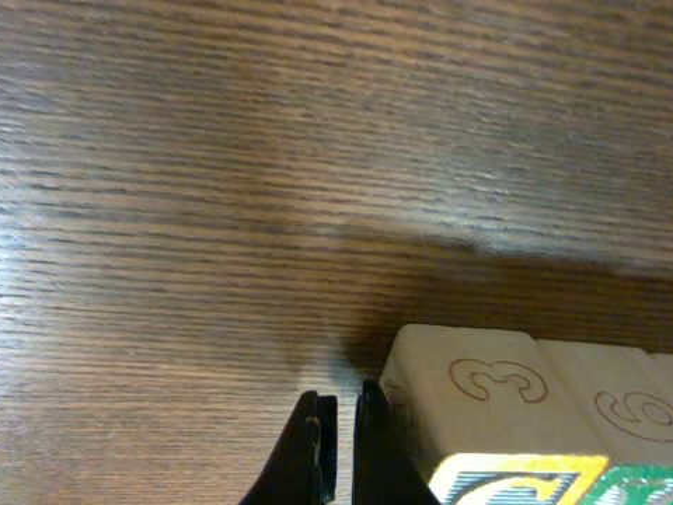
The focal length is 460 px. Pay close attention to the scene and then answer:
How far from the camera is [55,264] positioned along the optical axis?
0.260 ft

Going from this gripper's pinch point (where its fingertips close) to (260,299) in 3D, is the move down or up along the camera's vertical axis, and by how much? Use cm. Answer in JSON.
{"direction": "up", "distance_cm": 2.5}

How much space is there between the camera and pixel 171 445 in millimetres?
109

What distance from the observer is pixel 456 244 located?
86 millimetres

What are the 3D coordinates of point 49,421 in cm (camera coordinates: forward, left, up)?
(10.0, 6.5, -3.8)

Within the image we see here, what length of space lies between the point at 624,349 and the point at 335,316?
68 mm

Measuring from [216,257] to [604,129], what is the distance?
0.070m

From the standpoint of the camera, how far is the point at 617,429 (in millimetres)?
84

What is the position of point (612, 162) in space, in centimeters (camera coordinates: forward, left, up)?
(8.0, -4.8, 1.6)

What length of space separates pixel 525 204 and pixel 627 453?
4.7 cm

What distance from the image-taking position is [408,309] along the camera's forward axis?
93mm

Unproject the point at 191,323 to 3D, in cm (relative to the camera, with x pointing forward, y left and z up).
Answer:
(8.9, 2.9, -1.4)

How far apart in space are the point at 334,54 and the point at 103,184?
0.137ft

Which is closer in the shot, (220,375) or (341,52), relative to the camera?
(341,52)

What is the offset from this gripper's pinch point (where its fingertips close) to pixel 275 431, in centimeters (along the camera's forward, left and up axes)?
(1.4, 1.2, -0.9)

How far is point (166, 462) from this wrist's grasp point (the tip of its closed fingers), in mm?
47

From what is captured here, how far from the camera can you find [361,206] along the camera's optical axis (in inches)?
3.13

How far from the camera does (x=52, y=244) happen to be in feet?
0.255

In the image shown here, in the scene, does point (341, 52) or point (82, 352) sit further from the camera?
point (82, 352)

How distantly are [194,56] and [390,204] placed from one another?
0.039 m

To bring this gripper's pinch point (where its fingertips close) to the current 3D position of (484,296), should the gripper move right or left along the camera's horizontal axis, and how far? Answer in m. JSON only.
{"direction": "right", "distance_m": 0.033}

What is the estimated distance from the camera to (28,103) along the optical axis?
6.5 centimetres

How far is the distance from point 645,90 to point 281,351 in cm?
8.0

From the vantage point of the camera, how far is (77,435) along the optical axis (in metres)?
0.103
